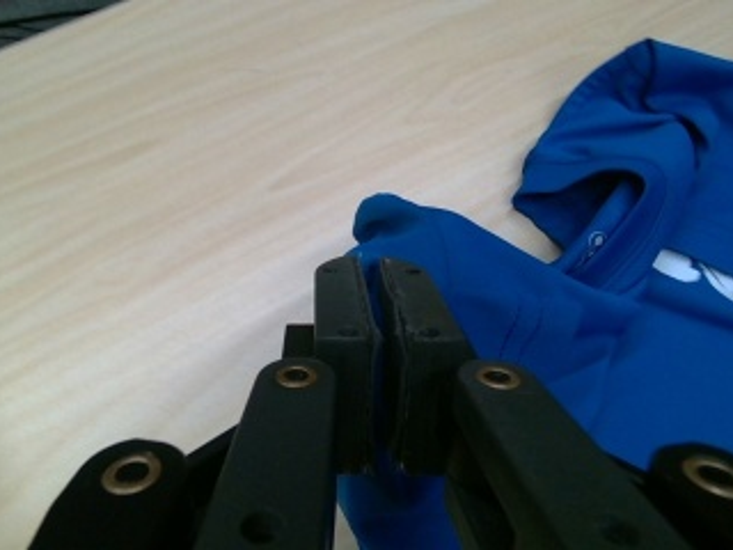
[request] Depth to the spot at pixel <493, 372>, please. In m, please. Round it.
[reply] 0.08
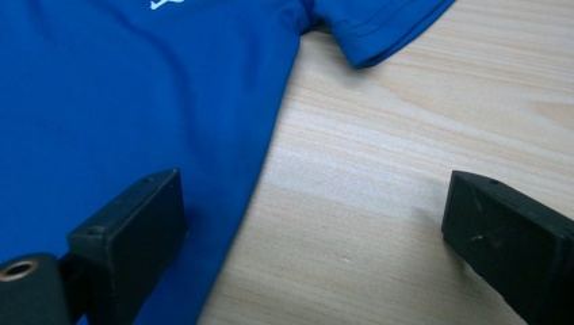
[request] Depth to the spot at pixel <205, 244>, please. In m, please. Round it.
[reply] 0.10
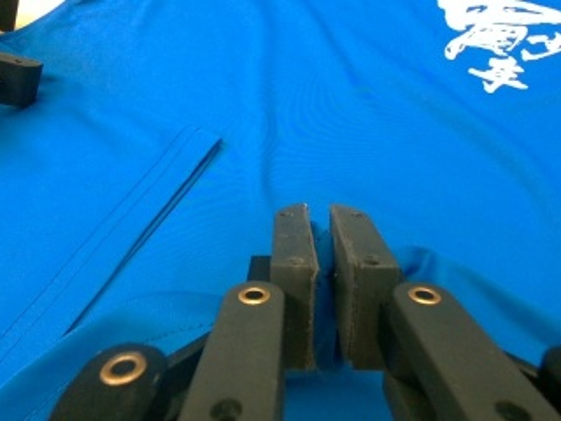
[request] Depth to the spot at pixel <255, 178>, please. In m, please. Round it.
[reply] 0.16
